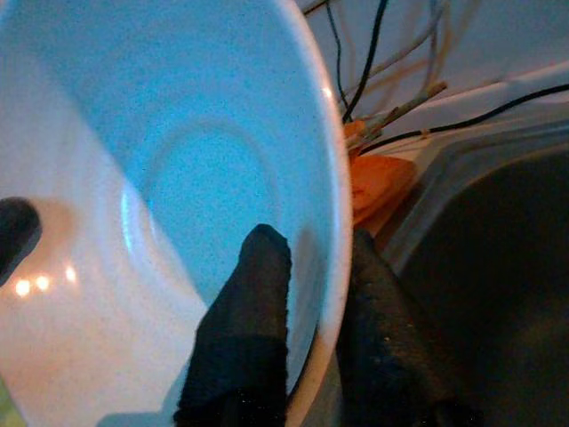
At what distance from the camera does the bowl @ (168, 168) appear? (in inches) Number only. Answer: 5.9
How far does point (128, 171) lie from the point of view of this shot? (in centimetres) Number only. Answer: 15.9
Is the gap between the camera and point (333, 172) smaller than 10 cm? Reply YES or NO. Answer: YES.
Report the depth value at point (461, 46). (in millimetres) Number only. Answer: 393
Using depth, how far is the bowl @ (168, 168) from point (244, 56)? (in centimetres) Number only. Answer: 6.6
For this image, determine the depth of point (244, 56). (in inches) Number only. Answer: 4.1
